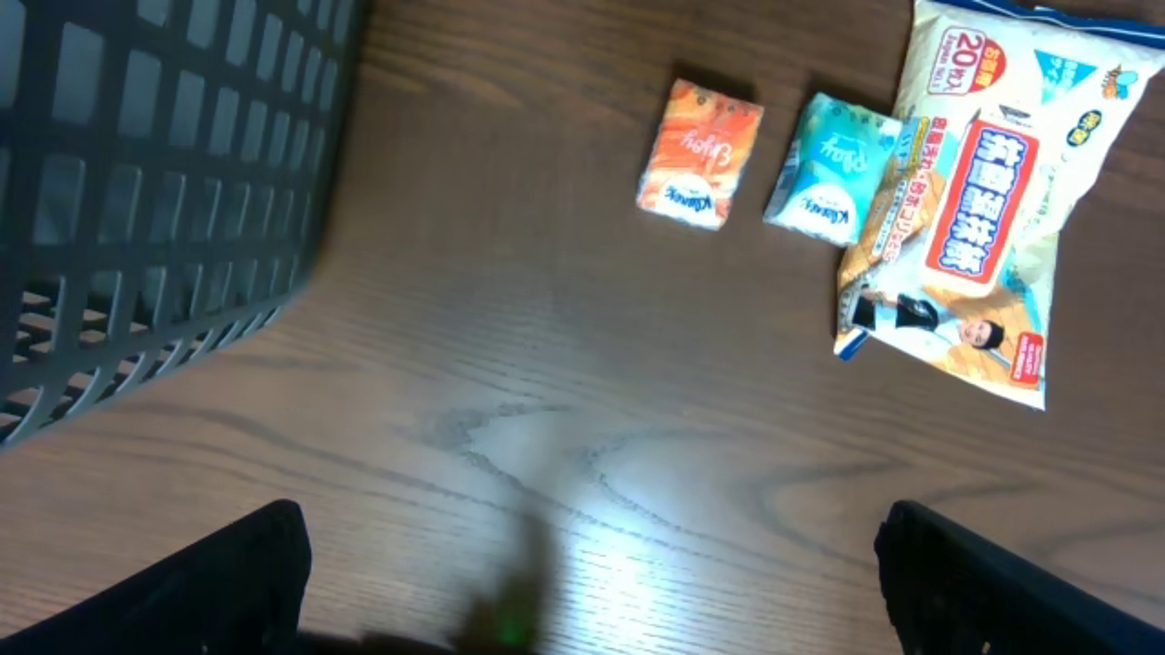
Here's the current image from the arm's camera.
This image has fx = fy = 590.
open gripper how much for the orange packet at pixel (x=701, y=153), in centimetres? roughly 5.1cm
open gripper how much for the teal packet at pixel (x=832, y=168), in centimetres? roughly 5.2cm
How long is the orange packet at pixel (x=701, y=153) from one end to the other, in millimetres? roughly 73mm
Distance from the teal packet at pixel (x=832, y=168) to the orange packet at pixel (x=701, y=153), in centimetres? roughly 7.3cm
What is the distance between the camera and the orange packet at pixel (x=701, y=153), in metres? roughly 0.332m
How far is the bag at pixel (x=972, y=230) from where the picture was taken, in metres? roughly 0.323m
